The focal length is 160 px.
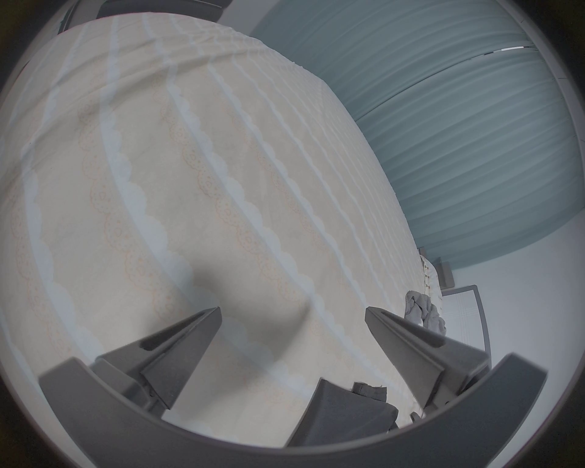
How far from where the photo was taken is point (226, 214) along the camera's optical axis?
12.5cm

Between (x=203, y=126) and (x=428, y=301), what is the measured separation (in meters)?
0.731

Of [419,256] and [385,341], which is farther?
[419,256]

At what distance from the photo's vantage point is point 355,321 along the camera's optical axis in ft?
0.658

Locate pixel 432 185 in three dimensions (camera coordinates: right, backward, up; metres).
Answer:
(1.157, -0.997, 0.398)

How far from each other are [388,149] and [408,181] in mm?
315

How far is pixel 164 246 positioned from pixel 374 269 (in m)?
0.329

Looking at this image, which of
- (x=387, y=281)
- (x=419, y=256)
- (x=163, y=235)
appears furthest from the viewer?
(x=419, y=256)

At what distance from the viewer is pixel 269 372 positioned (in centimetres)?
10.4

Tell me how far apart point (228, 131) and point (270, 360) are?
0.742 feet

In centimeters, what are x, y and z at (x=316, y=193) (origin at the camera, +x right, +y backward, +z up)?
(3.6, -22.5, 6.0)

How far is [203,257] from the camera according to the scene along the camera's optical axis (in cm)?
10.3

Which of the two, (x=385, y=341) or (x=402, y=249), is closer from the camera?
(x=385, y=341)

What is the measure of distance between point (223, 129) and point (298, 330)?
0.221 m

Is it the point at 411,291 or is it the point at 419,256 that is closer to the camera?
the point at 411,291

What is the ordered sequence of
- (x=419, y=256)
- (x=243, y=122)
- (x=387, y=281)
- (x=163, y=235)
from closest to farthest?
(x=163, y=235)
(x=243, y=122)
(x=387, y=281)
(x=419, y=256)

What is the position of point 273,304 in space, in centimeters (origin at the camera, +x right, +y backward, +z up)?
(-1.5, -12.8, -6.0)

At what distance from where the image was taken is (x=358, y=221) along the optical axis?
0.300 meters

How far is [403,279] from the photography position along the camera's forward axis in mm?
446

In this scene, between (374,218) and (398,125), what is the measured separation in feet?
3.762

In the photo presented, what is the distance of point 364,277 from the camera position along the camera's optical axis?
0.827 ft

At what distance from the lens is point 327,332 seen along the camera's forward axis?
0.521ft

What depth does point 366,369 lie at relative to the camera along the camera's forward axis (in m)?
0.189
